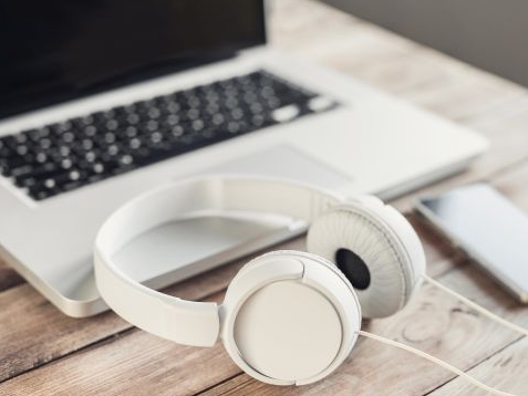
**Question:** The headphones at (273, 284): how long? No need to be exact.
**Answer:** I'd say 0.16 m.

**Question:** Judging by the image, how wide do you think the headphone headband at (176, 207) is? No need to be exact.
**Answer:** Looks like 0.12 m.

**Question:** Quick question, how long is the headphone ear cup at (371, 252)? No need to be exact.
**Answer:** I'd put the headphone ear cup at (371, 252) at 0.06 m.

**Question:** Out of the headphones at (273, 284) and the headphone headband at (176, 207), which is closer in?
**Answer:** Closer: the headphones

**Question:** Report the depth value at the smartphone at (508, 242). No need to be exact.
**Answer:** Approximately 0.74 m.

